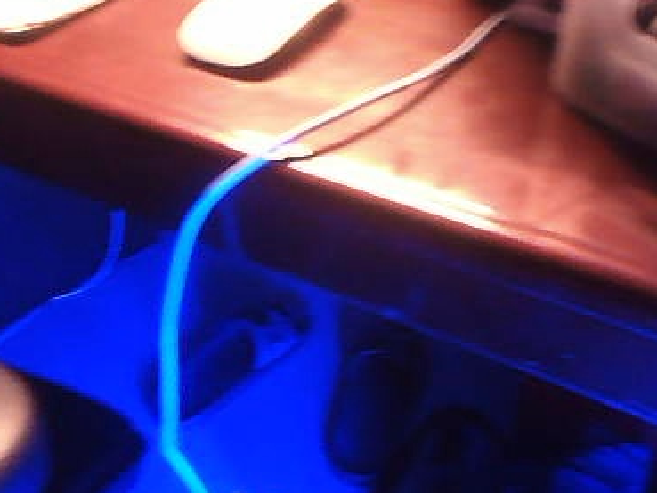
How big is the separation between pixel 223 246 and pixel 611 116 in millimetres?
187

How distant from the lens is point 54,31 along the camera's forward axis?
436 mm

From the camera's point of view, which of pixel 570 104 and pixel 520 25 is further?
pixel 520 25

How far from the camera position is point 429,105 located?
38.0 cm

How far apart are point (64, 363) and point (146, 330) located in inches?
5.54

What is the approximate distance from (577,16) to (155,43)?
217 mm

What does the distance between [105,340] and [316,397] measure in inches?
15.15

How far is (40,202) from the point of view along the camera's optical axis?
1288mm

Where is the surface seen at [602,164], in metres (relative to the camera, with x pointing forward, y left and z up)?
(0.341, -0.116, 0.035)

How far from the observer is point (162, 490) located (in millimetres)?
1123

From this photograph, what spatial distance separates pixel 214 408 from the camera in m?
1.24

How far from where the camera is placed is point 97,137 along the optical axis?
38.7cm

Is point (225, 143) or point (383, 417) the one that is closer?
point (225, 143)

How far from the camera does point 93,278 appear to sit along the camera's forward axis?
148.7 centimetres

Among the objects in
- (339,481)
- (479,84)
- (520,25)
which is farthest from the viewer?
(339,481)

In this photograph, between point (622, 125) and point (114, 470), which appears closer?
point (622, 125)

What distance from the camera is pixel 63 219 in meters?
1.35

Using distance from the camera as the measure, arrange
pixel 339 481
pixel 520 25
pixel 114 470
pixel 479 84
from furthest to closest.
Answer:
1. pixel 339 481
2. pixel 114 470
3. pixel 520 25
4. pixel 479 84

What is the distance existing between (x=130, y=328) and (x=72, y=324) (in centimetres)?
10.2

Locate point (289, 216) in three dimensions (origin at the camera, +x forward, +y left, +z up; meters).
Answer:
(0.353, 0.017, 0.013)

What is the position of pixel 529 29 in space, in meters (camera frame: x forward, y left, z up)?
(0.442, -0.112, 0.121)

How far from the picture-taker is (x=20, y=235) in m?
1.28

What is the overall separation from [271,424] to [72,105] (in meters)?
0.90
